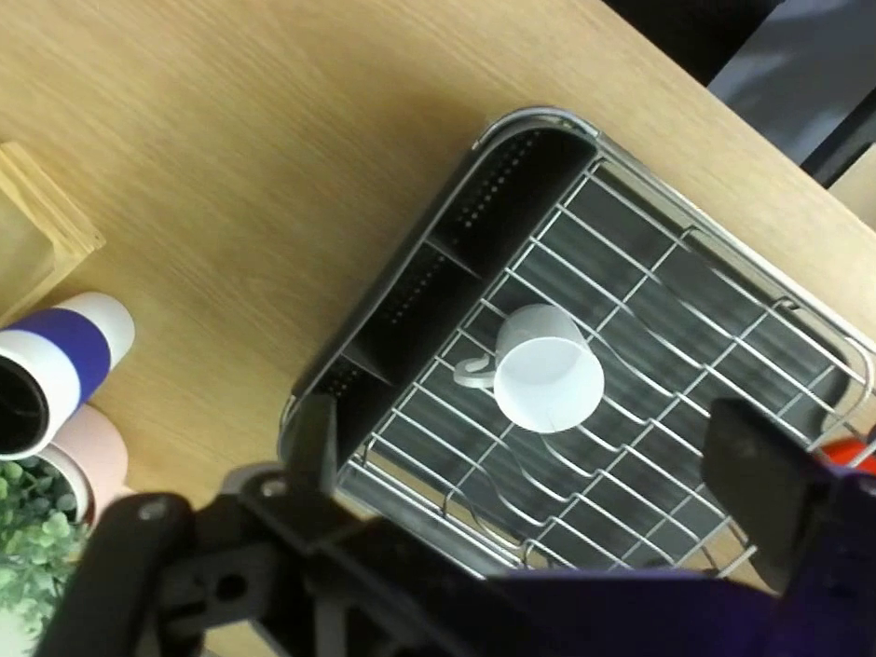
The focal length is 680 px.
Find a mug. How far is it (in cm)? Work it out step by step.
Pixel: (549, 382)
Edges: (501, 411), (581, 335)
Apparent span = sqrt((581 - 501)^2 + (411 - 335)^2) = 110 px
Physical span: about 7.7 cm
Depth = focal length * physical span / apparent span = 680 * 7.7 / 110 = 47.6 cm
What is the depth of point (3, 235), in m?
0.59
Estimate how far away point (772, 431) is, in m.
0.14
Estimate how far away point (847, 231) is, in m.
0.55
